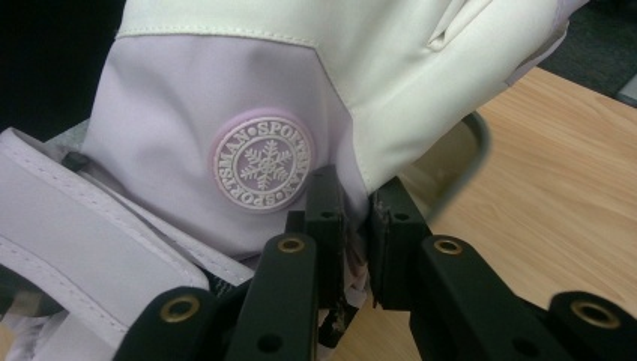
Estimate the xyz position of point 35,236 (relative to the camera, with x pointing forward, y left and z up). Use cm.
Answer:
(7.6, 6.6, -1.3)

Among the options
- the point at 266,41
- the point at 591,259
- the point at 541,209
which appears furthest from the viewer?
the point at 541,209

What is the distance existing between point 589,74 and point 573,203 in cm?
123.4

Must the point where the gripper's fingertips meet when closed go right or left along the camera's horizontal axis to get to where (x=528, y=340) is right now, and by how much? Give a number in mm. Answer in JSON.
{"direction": "right", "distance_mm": 21}

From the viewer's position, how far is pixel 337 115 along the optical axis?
0.282ft

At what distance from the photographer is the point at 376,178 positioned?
0.087 metres

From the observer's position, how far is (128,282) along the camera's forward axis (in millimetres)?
74

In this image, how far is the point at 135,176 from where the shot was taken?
0.269 ft

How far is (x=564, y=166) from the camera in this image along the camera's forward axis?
28.8cm

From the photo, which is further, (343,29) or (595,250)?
(595,250)

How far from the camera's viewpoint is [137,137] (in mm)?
81

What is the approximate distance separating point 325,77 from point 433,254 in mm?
49

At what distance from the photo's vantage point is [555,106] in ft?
1.066

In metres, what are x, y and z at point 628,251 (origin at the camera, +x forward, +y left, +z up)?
(0.244, -0.233, -0.054)

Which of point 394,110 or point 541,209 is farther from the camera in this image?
point 541,209

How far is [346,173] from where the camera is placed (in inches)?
3.48

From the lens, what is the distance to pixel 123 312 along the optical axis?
7.4 cm

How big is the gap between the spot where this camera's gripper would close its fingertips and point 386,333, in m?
0.161

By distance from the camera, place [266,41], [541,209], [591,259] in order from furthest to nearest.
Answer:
[541,209], [591,259], [266,41]

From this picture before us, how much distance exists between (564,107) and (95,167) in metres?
0.391

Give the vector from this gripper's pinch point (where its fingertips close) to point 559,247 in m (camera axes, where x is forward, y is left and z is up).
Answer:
(0.138, -0.178, -0.046)

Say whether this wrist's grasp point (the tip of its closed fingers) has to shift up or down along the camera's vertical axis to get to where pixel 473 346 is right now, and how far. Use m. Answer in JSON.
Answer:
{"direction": "down", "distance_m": 0.018}

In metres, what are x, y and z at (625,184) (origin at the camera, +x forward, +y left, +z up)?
(0.273, -0.259, -0.004)

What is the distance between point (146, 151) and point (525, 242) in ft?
0.902

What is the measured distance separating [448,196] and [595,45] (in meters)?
1.510

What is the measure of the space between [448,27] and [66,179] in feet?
0.326

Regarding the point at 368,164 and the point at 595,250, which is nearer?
the point at 368,164
